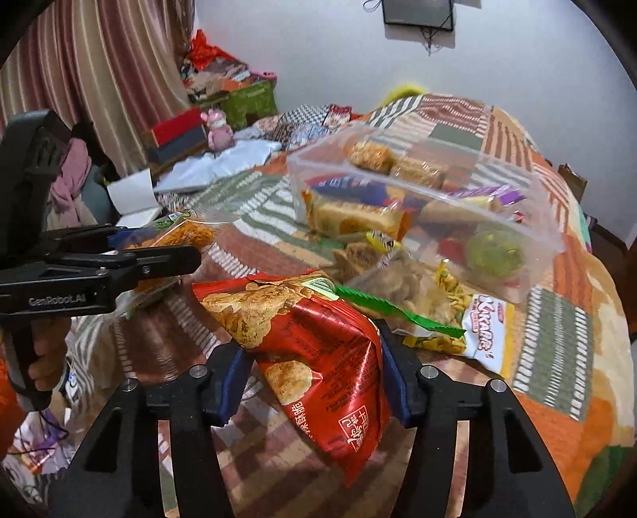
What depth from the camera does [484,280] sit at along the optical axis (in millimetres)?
173

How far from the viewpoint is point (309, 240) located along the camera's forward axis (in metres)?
0.243

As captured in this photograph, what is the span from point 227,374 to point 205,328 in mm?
126

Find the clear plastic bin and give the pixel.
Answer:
(529,222)

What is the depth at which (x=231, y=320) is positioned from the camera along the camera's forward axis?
0.285 feet

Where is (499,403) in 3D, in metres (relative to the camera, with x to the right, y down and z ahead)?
(0.059, 0.043, 0.051)

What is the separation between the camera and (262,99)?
1.418 metres

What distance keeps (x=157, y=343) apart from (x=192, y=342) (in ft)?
0.129

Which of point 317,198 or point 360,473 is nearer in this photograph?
point 360,473

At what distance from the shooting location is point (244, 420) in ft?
0.389

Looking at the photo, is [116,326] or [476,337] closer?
[476,337]

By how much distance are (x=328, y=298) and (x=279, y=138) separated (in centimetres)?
102.7

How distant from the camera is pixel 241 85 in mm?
1245

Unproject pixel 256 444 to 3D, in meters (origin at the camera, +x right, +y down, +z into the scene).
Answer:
(-0.030, 0.098, 0.105)

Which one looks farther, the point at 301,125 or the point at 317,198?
the point at 301,125

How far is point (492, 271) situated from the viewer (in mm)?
162

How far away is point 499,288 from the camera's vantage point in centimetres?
16.6

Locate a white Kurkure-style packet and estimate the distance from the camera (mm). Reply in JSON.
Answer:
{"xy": [473, 331], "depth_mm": 147}

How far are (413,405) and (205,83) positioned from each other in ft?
6.257
